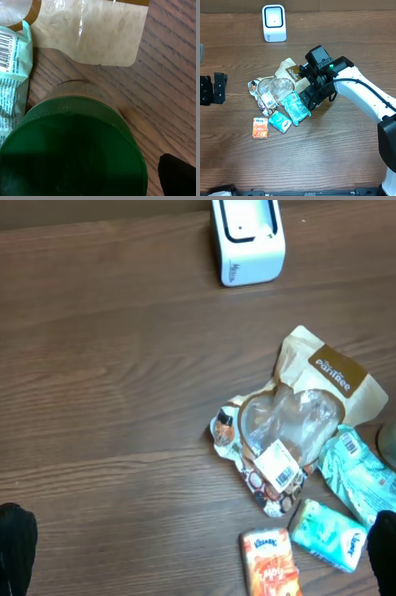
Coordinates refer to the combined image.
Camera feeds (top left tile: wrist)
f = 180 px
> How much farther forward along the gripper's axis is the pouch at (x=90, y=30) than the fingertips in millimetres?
Approx. 58 mm.
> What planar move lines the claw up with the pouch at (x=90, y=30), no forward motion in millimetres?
Translate 10 mm to the right and 63 mm up.
